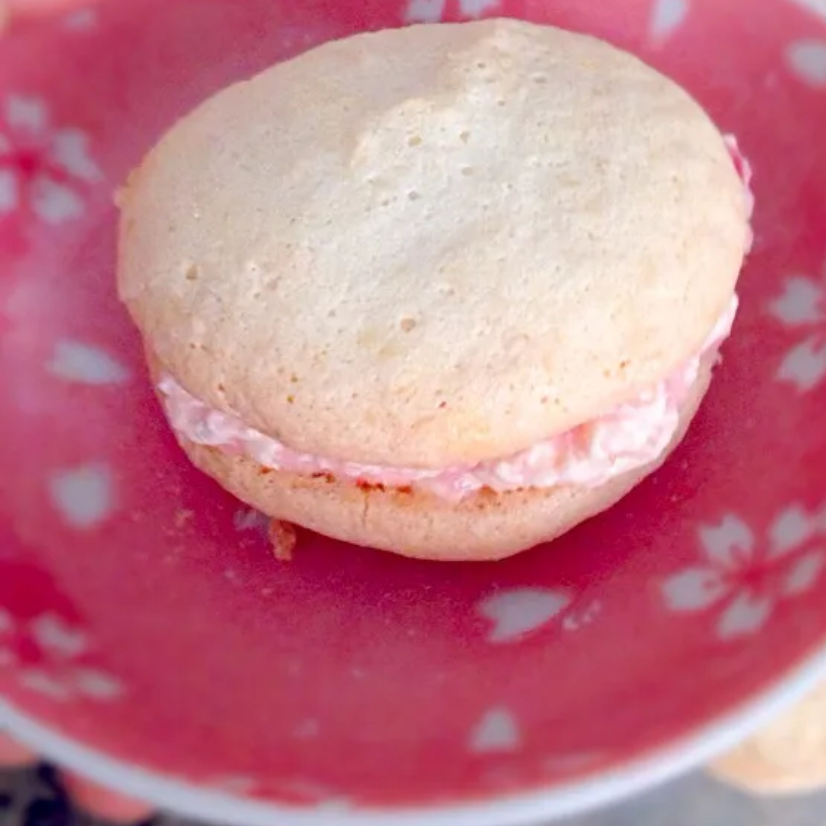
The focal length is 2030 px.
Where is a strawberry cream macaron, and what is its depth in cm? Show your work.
Position in the image: (436, 283)
Opposite edges: (137, 323), (749, 238)
Apparent span = sqrt((749 - 137)^2 + (323 - 238)^2) = 618 px
True span: about 5.5 cm
Depth = focal length * true span / apparent span = 2030 * 5.5 / 618 = 18.1 cm
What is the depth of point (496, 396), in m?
0.17
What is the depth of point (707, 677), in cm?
17.1
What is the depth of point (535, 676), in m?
0.18
